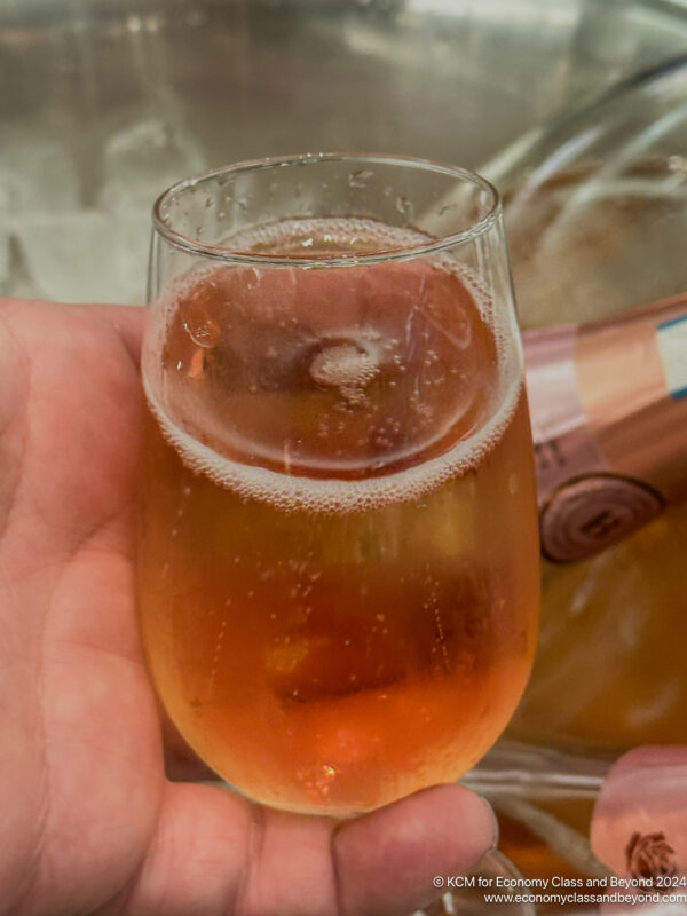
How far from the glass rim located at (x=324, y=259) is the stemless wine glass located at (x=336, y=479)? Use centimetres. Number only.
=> 3.6
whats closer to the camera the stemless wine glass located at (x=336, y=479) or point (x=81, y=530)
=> stemless wine glass located at (x=336, y=479)
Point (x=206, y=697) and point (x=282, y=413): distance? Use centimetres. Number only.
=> 5.2
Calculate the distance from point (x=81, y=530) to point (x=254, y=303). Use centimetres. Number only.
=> 7.7
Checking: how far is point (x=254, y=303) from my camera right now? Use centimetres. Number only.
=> 23.2
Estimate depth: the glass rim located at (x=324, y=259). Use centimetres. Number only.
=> 21.2
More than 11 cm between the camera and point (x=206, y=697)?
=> Yes.
